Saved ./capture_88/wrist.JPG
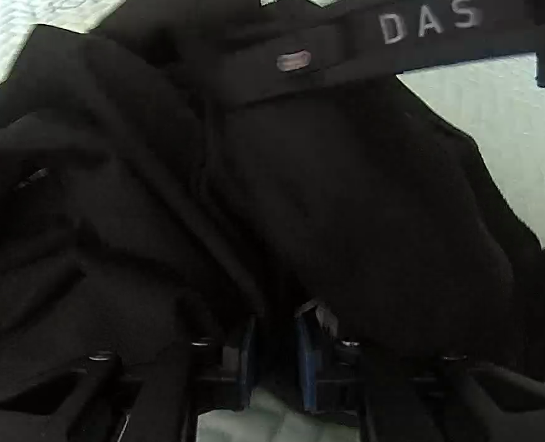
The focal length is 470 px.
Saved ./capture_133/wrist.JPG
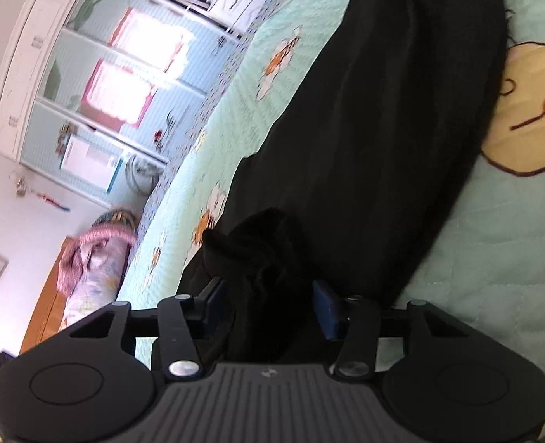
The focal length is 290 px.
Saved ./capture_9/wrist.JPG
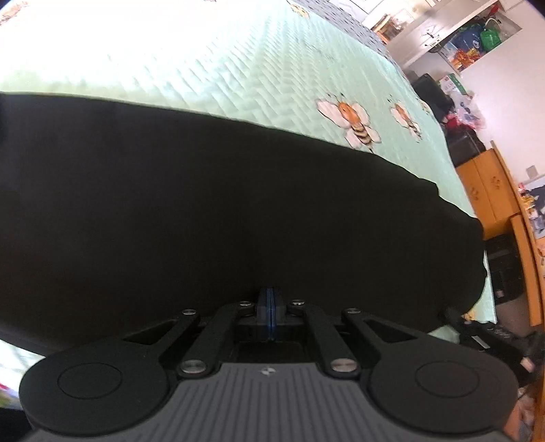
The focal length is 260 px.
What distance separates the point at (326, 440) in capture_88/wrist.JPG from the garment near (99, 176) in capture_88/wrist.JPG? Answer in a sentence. I'd say 4.7 inches.
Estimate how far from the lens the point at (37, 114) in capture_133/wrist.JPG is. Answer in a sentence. It's roughly 76.7 inches from the lens.
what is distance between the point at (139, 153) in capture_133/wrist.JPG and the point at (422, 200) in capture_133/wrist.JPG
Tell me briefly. About 108.6 inches.
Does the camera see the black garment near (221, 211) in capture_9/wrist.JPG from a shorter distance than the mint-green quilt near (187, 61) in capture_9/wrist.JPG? Yes.
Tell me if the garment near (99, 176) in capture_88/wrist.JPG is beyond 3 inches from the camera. Yes.
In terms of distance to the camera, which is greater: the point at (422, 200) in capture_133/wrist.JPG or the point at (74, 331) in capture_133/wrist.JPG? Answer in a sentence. The point at (422, 200) in capture_133/wrist.JPG sits farther back.
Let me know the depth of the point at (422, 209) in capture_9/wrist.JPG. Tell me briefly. Close to 11.9 inches.
